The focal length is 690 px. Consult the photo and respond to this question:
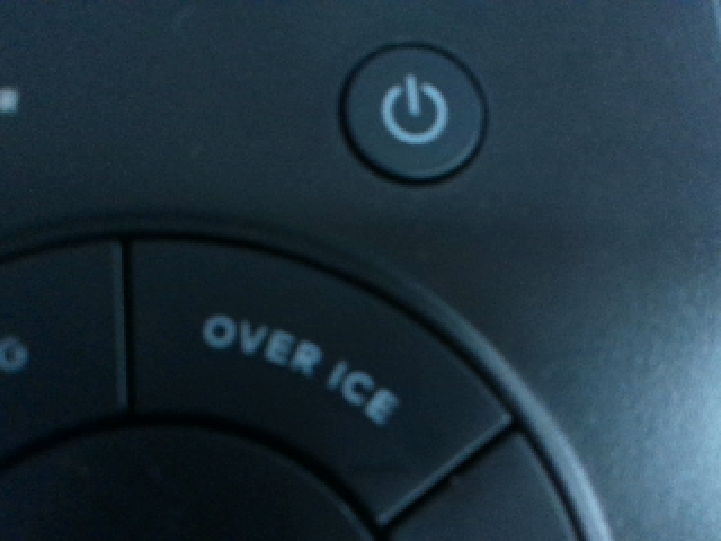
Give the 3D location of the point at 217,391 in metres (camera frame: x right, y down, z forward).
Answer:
(-0.011, 0.009, 0.051)

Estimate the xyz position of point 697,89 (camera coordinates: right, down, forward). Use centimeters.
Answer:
(2.9, -1.6, 6.2)

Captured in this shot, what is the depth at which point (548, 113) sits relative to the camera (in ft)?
0.195

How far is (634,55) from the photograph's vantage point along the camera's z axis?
6.2 cm

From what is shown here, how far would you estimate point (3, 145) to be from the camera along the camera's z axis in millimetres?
53

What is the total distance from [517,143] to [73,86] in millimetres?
36

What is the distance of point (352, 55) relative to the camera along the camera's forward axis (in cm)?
5.8

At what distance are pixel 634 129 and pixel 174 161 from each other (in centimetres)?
3.9

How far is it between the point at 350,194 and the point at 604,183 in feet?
0.072

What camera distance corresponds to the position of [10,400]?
4.9 cm

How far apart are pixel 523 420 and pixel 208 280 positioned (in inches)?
1.05

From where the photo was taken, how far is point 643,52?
62 millimetres

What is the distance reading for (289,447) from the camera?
5.1cm

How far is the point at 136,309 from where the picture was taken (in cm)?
5.1

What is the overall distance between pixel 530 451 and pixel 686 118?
32 mm

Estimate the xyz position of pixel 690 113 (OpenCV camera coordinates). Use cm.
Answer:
(2.8, -1.4, 6.1)

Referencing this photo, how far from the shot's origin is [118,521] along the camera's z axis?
49 millimetres

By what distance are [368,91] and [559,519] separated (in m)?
0.037
